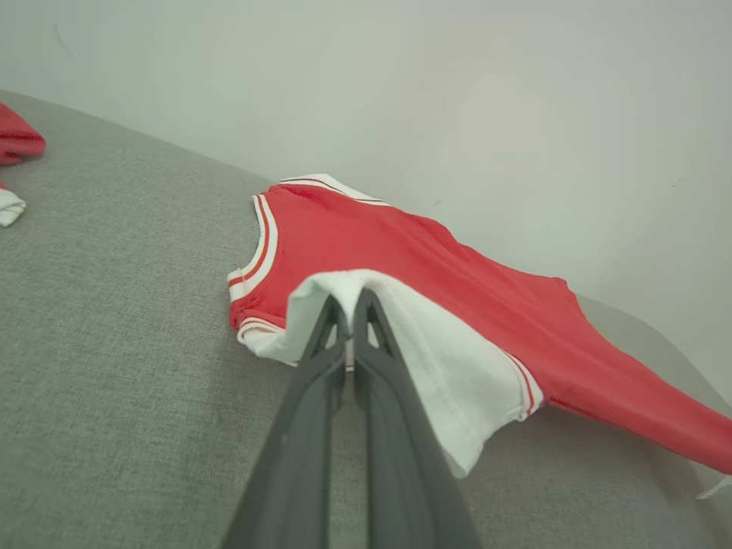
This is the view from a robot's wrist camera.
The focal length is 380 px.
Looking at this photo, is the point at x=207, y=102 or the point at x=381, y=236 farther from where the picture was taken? point at x=207, y=102
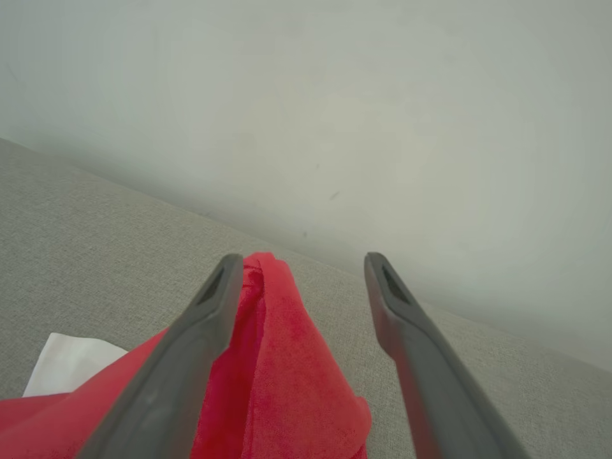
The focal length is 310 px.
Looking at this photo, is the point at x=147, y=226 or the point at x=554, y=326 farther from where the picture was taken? point at x=554, y=326
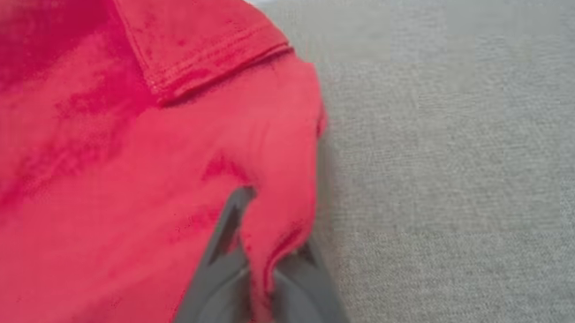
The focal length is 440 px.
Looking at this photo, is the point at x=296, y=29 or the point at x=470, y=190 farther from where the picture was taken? point at x=296, y=29
